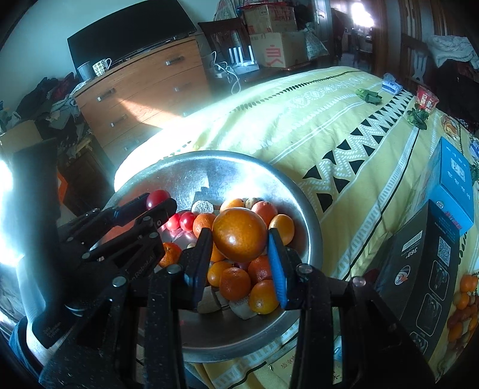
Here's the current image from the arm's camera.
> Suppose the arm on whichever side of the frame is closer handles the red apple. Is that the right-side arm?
No
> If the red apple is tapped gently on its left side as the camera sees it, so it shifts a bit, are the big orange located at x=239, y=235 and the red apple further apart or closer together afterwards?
Closer together
